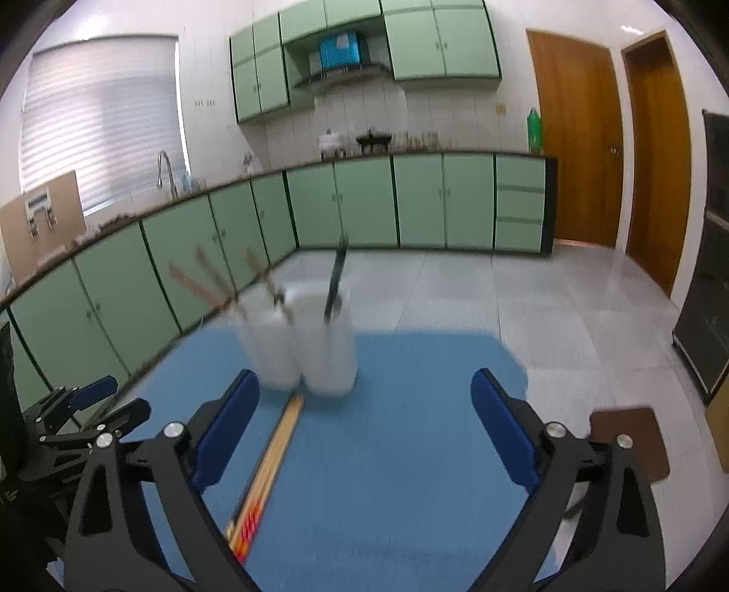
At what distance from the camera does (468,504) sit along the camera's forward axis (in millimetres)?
194

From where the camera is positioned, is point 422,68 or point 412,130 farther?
point 412,130

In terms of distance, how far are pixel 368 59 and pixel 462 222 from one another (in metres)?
1.70

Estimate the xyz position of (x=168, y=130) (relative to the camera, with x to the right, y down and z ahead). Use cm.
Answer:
(-154.3, -131.7, 148.3)

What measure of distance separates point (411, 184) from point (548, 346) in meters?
1.42

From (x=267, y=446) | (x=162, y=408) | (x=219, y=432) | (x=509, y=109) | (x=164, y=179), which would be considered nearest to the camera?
(x=219, y=432)

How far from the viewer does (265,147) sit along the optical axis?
2568 mm

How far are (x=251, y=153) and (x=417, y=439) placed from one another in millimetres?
2929

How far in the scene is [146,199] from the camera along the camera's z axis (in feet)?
4.73

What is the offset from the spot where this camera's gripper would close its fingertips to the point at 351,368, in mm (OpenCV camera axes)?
(-18, 51, 210)

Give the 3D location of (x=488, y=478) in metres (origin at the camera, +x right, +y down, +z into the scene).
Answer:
(0.121, 0.178, 0.214)

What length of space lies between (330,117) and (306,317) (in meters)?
2.66

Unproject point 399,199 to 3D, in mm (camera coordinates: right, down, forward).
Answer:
(254, -729, 1971)

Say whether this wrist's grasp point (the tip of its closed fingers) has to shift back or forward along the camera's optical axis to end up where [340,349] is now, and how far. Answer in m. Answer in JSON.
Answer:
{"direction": "forward", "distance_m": 0.181}

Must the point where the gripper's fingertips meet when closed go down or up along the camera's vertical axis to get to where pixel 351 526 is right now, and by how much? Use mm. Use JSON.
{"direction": "down", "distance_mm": 172}

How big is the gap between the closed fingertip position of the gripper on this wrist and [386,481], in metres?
0.18

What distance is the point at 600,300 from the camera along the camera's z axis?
125.0 cm

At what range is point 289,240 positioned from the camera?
234.7 centimetres

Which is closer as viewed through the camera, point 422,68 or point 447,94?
point 422,68

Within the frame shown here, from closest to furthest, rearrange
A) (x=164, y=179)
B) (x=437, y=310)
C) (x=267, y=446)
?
(x=267, y=446) < (x=437, y=310) < (x=164, y=179)

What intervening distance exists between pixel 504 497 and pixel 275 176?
238.2cm

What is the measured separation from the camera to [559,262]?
5.711 feet

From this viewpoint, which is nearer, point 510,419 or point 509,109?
point 510,419

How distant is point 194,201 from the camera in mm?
1351

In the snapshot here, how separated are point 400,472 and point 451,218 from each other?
75.91 inches

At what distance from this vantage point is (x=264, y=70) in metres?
1.77

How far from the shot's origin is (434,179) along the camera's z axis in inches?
71.04
